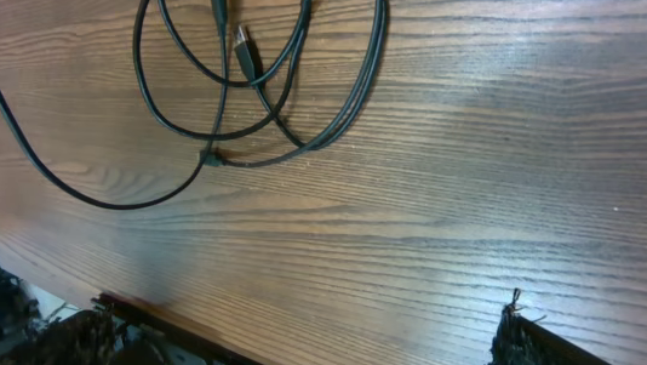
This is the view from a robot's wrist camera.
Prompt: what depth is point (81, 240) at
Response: Approximately 55.5 cm

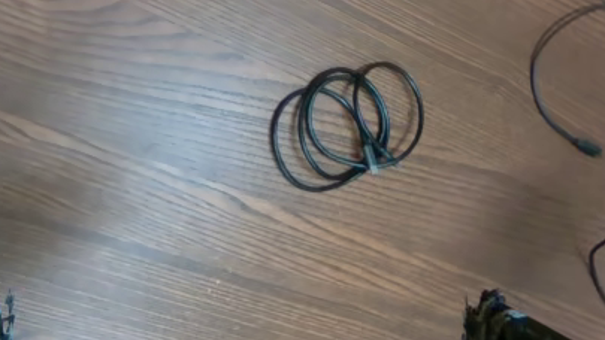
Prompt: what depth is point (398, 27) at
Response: Approximately 51.5 cm

